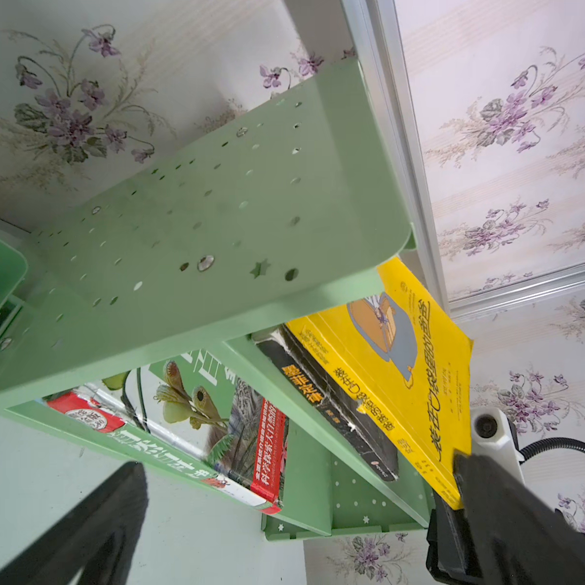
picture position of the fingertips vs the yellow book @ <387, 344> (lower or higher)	lower
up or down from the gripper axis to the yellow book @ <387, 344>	down
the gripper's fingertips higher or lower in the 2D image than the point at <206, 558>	higher
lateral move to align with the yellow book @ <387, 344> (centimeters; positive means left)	-5.5
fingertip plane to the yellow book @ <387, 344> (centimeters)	12.6
